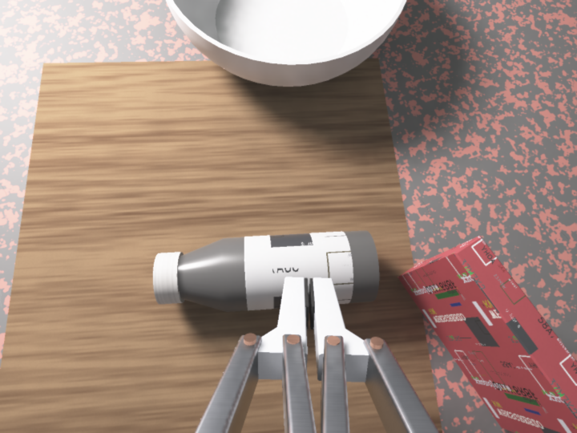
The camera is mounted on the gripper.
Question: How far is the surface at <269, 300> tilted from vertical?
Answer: 33 deg

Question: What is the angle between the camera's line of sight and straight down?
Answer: 18 deg

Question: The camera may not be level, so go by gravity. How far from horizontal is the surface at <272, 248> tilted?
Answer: 28 deg

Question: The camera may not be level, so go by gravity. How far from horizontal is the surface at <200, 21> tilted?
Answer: 43 deg

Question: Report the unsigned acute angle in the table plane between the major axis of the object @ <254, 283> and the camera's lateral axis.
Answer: 4 deg

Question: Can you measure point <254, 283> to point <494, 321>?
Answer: 12 cm

